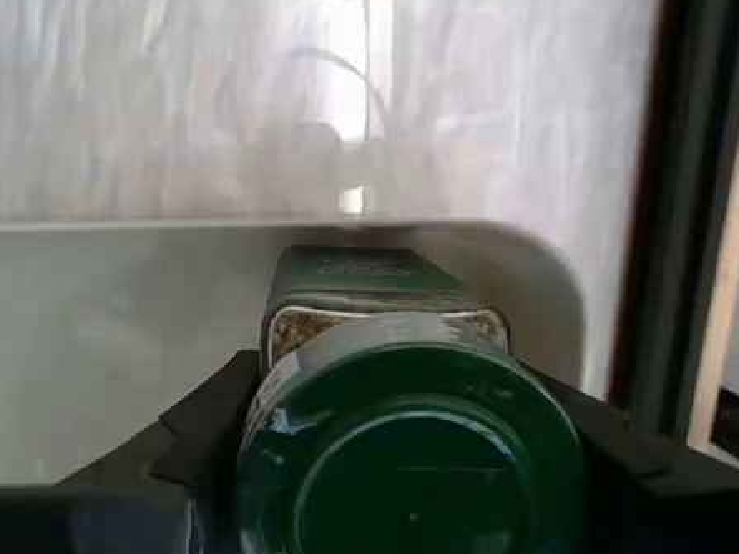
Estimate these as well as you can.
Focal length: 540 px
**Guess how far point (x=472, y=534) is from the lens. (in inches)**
The camera is 2.7 inches from point (x=472, y=534).

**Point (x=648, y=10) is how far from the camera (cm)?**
Its depth is about 18.4 centimeters.

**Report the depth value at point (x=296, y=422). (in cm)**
Maybe 6.7 centimeters.

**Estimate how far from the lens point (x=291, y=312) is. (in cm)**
Point (x=291, y=312) sits about 9.3 centimeters away.

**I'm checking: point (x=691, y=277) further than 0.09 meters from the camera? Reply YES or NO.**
YES.

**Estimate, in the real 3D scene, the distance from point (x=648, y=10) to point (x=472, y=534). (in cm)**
Just about 18.3 centimeters.

